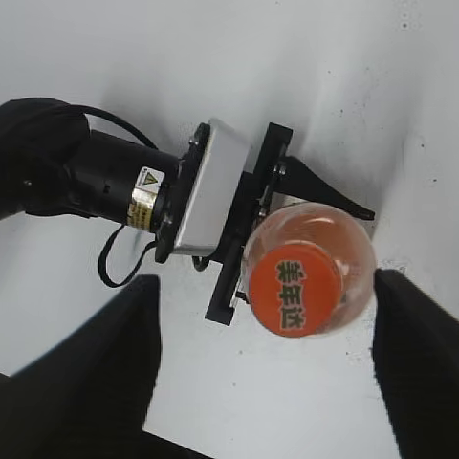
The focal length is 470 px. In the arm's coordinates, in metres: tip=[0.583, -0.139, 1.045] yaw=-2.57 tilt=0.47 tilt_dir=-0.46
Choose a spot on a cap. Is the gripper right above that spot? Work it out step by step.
Cap: pixel (295, 279)
Going straight down, the gripper lands at: (290, 286)
Offset right in the image ≈ 0.002 m
Offset up in the image ≈ 0.003 m
Image right, in the arm's axes = (cos(yaw), sin(yaw)) = (cos(-2.57), sin(-2.57)) = (-0.841, -0.541)
Image up, in the arm's axes = (-sin(yaw), cos(yaw)) = (0.541, -0.841)
Move = offset right × image right + offset up × image up = 0.002 × (-0.841, -0.541) + 0.003 × (0.541, -0.841) = (0.000, -0.004) m
Goal = tip + move = (0.583, -0.139) + (0.000, -0.004) = (0.583, -0.143) m
Length of the move = √(0.000² + (-0.004)²) = 0.004 m
Lined up (within 0.02 m)? 0.004 < 0.02, so yes
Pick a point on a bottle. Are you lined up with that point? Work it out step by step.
Bottle: pixel (309, 260)
Going straight down, the gripper lands at: (290, 286)
Offset right in the image ≈ 0.005 m
Offset up in the image ≈ 0.008 m
Image right, in the arm's axes = (cos(yaw), sin(yaw)) = (cos(-2.57), sin(-2.57)) = (-0.841, -0.541)
Image up, in the arm's axes = (-sin(yaw), cos(yaw)) = (0.541, -0.841)
Move = offset right × image right + offset up × image up = 0.005 × (-0.841, -0.541) + 0.008 × (0.541, -0.841) = (0.000, -0.009) m
Goal = tip + move = (0.583, -0.139) + (0.000, -0.009) = (0.583, -0.148) m
Length of the move = √(0.000² + (-0.009)²) = 0.009 m
Lined up (within 0.02 m)? 0.009 < 0.02, so yes
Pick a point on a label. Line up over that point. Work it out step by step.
Label: pixel (149, 181)
Going straight down, the gripper lands at: (290, 286)
Offset right in the image ≈ -0.119 m
Offset up in the image ≈ 0.041 m
Image right, in the arm's axes = (cos(yaw), sin(yaw)) = (cos(-2.57), sin(-2.57)) = (-0.841, -0.541)
Image up, in the arm's axes = (-sin(yaw), cos(yaw)) = (0.541, -0.841)
Move = offset right × image right + offset up × image up = -0.119 × (-0.841, -0.541) + 0.041 × (0.541, -0.841) = (0.122, 0.030) m
Goal = tip + move = (0.583, -0.139) + (0.122, 0.030) = (0.705, -0.109) m
Length of the move = √(0.122² + 0.030²) = 0.126 m
Lined up to begin with (within 0.02 m)? 0.126 ≥ 0.02, so no
